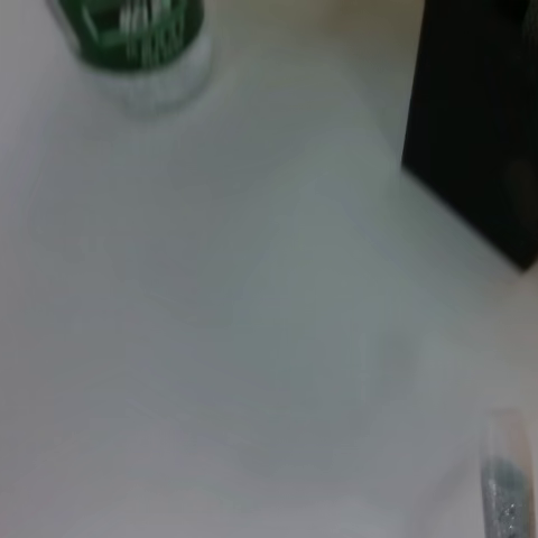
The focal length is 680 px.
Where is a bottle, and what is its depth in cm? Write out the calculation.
Location: (142, 49)
Endpoints: (76, 57), (211, 57)
Size in pixels = 211 − 76 = 135 px
Physical size ≈ 5.7 cm
Depth = focal length × physical size ÷ size in pixels = 680 × 5.7 ÷ 135 = 28.7 cm
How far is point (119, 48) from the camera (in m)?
0.26
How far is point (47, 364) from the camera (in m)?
0.27
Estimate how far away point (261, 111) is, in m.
0.31
